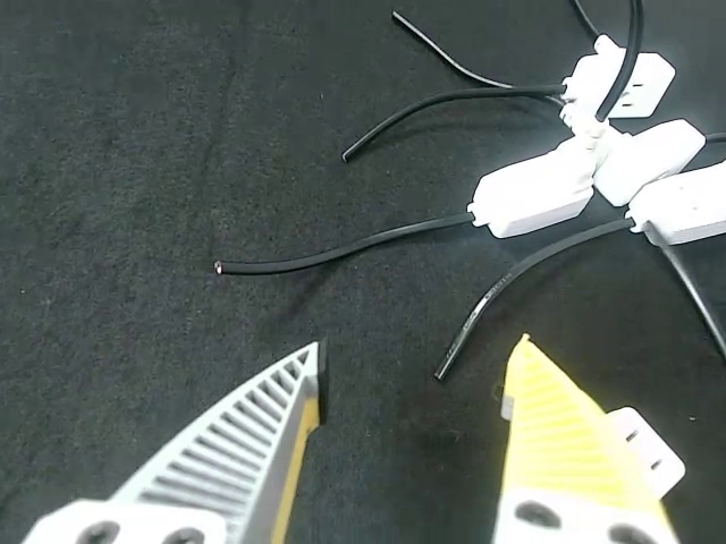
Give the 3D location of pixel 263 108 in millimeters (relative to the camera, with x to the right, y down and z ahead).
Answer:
(-46, -85, 274)

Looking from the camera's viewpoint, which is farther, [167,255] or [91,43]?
[91,43]

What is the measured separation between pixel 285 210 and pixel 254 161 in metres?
0.03

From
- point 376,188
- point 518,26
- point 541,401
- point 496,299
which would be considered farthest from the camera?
point 518,26

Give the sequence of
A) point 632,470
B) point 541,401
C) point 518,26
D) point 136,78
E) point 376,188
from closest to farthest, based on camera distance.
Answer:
point 632,470
point 541,401
point 376,188
point 136,78
point 518,26

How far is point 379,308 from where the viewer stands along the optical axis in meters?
0.23

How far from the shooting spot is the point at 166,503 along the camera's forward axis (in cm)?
7.9

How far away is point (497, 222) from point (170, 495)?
0.630 ft

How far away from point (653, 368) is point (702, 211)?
7.7 centimetres

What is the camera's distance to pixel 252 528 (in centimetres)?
7.8

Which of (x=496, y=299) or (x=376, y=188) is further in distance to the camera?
(x=376, y=188)

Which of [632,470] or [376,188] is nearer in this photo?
[632,470]

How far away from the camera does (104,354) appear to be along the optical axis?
8.24 inches

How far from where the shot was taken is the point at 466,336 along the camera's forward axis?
21.9 centimetres

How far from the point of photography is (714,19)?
333 millimetres

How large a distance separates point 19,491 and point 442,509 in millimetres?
153

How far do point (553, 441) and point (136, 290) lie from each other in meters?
0.18

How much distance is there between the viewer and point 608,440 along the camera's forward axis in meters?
0.09

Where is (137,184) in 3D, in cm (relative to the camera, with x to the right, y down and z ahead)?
(-10.1, -4.0, 24.7)

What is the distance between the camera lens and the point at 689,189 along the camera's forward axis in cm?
23.7

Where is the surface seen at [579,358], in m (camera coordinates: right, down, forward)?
(0.097, 0.039, 0.220)

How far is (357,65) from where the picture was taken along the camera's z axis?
0.29 m

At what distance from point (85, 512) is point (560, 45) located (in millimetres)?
335
